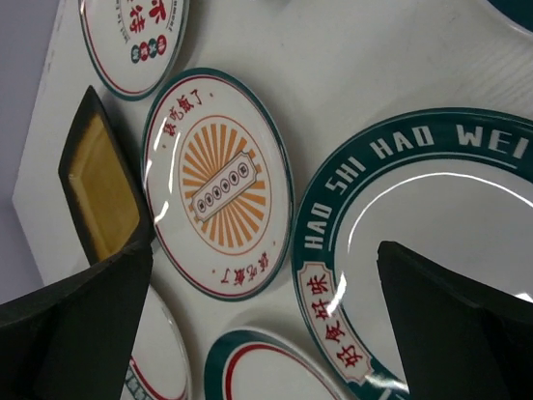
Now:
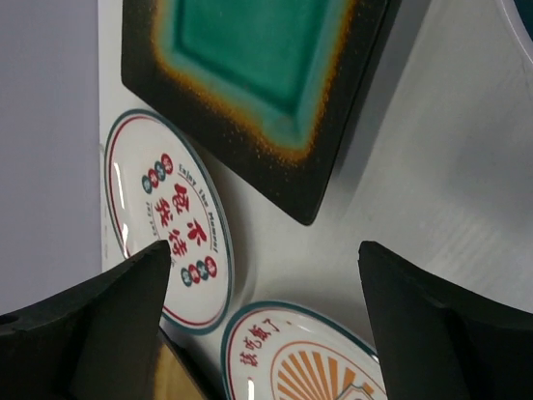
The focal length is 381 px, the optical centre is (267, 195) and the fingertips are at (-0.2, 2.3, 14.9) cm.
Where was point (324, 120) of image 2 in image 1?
out of view
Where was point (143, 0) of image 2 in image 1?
out of view
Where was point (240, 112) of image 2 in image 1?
out of view
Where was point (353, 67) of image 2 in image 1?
out of view
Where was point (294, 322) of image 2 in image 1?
[216, 94]
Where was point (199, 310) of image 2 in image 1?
[138, 82]
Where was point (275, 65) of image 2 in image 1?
out of view
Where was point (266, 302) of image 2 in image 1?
[199, 69]
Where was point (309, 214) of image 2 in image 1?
out of view
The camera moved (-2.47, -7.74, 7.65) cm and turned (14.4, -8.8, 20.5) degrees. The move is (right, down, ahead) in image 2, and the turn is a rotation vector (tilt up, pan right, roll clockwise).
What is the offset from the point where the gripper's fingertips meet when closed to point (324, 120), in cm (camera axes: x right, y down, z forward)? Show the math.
Same point in image 1: out of view, so can't triangulate
Depth ≈ 19.4 cm
Right of the camera = (x − centre x) × depth / focal length = (324 − 267) × 19.4 / 381 = 2.9 cm
Down from the camera = (y − centre y) × depth / focal length = (120 − 195) × 19.4 / 381 = -3.8 cm
From the fingertips = (right, down, depth) − fingertips = (2.9, -3.8, 19.4) − (-0.2, 2.3, 14.9) = (3.1, -6.1, 4.5) cm
Between the fingers? no
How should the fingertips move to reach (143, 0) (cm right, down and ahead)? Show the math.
Same point in image 1: out of view, so can't triangulate
Depth ≈ 29.1 cm
Right of the camera ≈ -9.6 cm
Down from the camera ≈ -15.1 cm
From the fingertips = (right, down, depth) − fingertips = (-9.6, -15.1, 29.1) − (-0.2, 2.3, 14.9) = (-9.4, -17.4, 14.2) cm
Between the fingers? no
